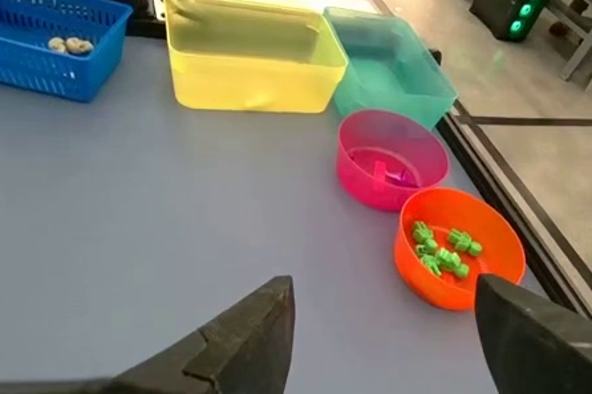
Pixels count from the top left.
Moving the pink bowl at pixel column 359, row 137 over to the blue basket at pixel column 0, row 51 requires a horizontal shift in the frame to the left.
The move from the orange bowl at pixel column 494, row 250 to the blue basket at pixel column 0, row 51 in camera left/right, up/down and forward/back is 44.3 cm to the left, 17.5 cm up and 4.1 cm back.
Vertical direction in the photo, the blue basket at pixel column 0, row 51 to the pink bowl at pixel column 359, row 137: down.
